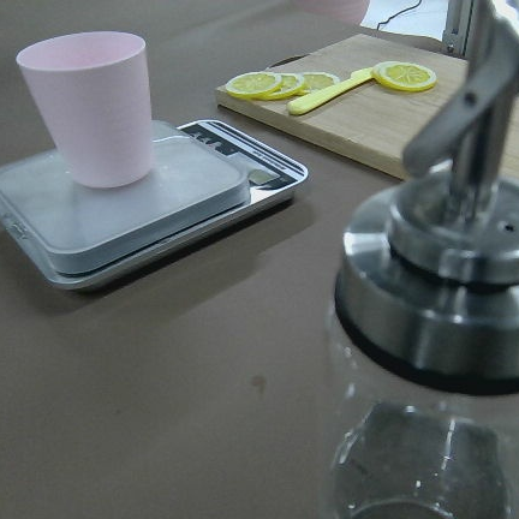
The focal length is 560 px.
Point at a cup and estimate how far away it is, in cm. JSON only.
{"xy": [85, 78], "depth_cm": 31.8}
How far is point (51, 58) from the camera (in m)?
0.354
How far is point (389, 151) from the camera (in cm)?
45.8
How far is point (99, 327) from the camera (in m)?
0.331
